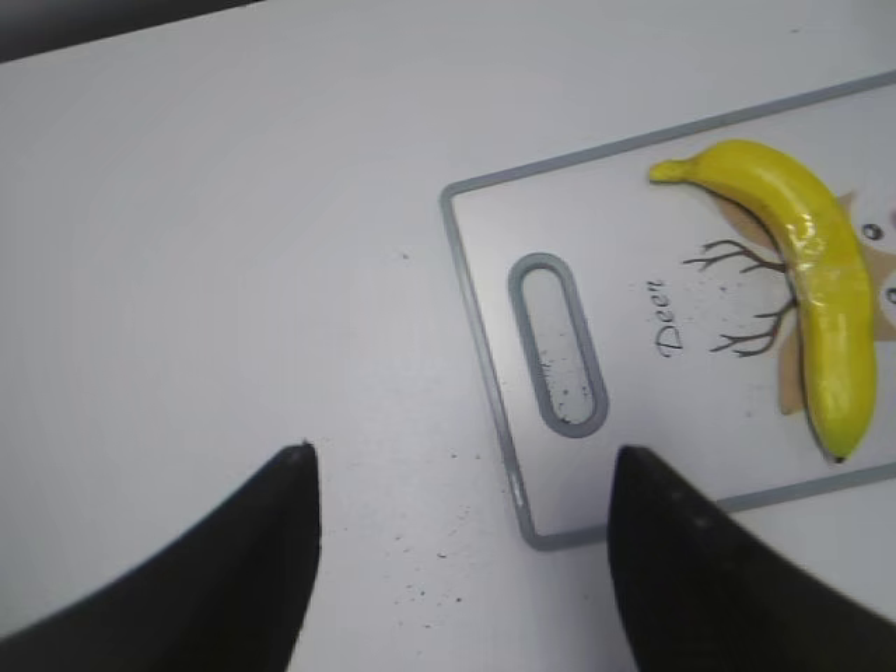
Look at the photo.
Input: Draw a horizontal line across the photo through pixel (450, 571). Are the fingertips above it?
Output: Yes.
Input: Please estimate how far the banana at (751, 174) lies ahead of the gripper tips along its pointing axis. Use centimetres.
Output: The gripper's remaining advance to be level with the banana at (751, 174) is 28.1 centimetres.
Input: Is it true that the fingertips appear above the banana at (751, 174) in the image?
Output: No.
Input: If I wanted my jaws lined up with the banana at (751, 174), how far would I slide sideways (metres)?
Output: Seen from the wrist camera, the banana at (751, 174) is offset from the fingertips by 0.162 metres to the right.
